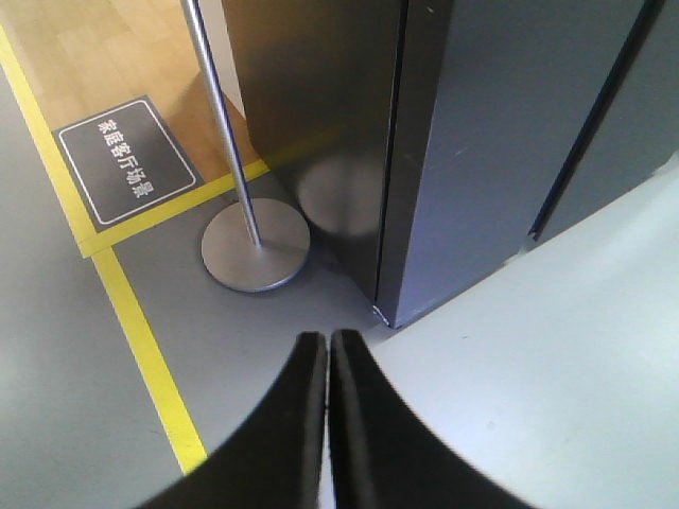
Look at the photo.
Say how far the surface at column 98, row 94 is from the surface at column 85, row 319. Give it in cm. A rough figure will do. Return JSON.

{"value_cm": 80}

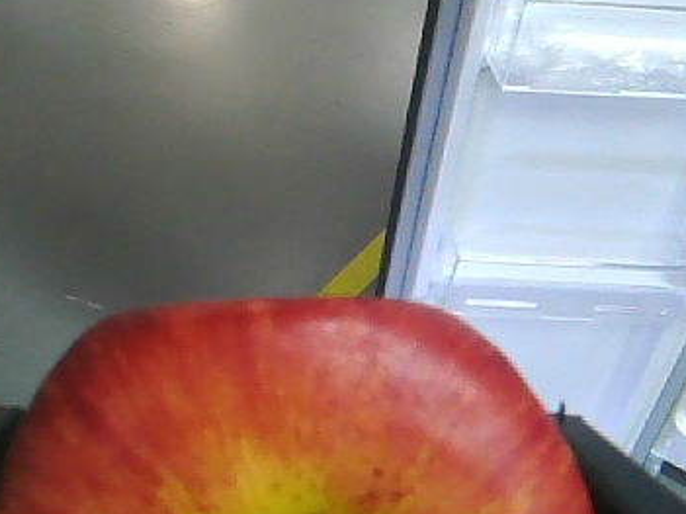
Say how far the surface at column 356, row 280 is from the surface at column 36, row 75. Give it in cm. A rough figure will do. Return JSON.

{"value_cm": 88}

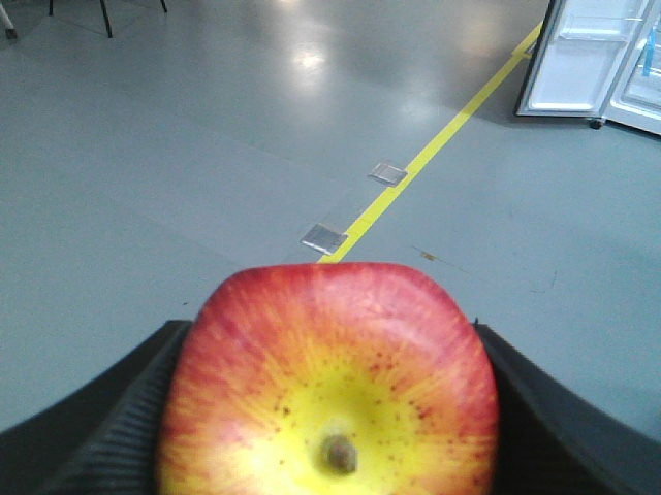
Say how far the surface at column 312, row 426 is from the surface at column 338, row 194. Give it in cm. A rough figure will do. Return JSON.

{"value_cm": 176}

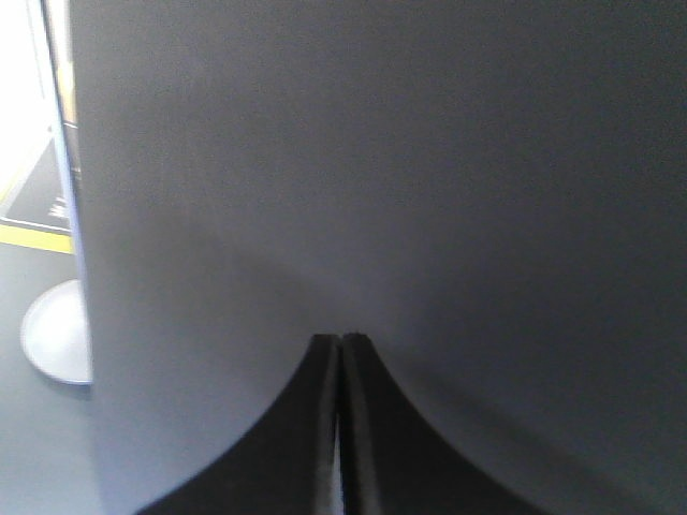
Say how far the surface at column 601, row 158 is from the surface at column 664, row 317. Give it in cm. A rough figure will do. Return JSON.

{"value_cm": 4}

